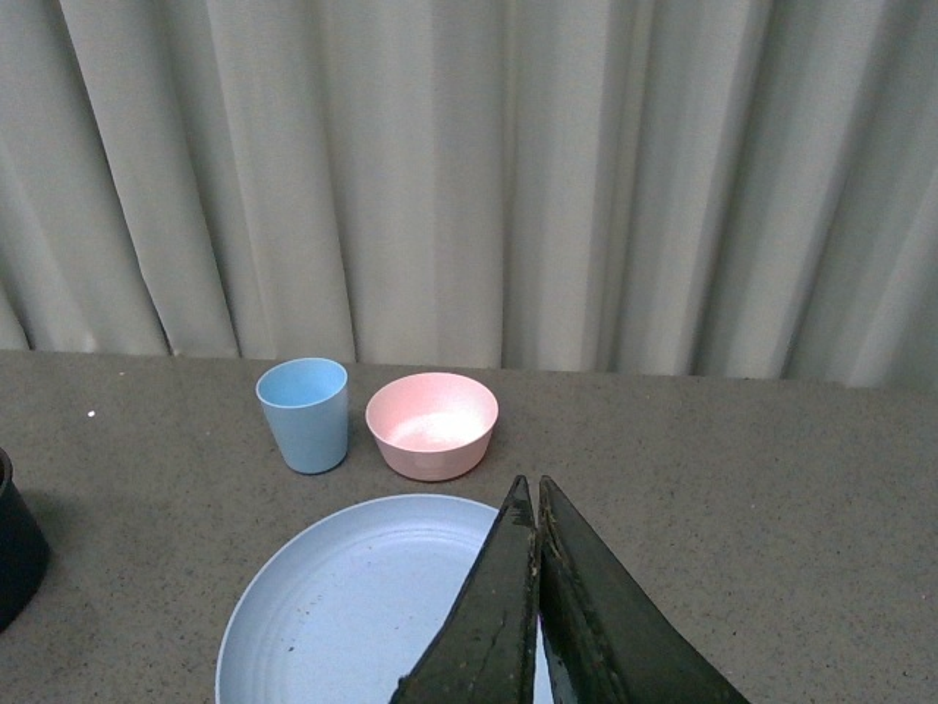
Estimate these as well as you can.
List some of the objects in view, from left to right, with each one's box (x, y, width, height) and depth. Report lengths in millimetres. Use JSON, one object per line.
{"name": "black container", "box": [0, 449, 50, 183], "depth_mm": 412}
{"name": "gray curtain", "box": [0, 0, 938, 389], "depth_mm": 597}
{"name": "white plate", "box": [215, 494, 282, 210], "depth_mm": 403}
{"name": "blue cup", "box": [255, 358, 94, 116], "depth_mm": 547}
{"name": "pink bowl", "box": [365, 373, 133, 108], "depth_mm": 586}

